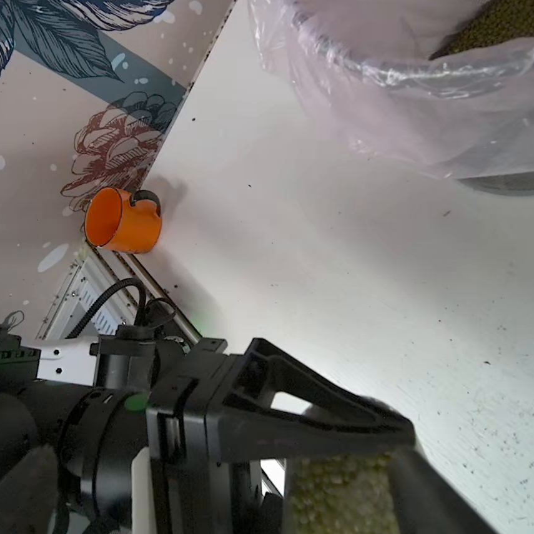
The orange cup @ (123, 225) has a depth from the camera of 600 mm.
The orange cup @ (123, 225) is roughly 116 mm across.
